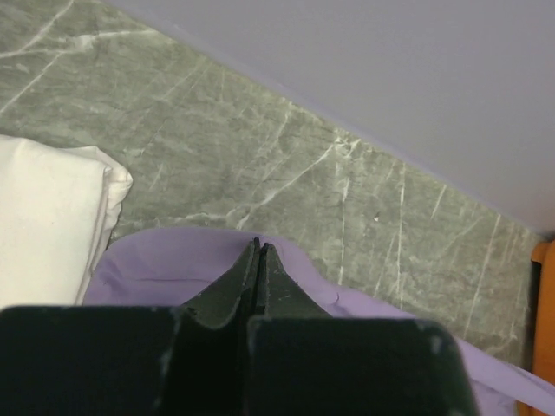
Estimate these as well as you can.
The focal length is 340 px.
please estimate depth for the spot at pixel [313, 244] Approximately 39.3 centimetres.
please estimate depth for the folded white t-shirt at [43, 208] Approximately 25.0 centimetres.
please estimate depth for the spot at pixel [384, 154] Approximately 45.8 centimetres.
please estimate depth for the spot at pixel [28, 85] Approximately 27.4 centimetres.
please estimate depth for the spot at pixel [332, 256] Approximately 40.5 centimetres.
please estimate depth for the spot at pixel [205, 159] Approximately 34.0 centimetres.
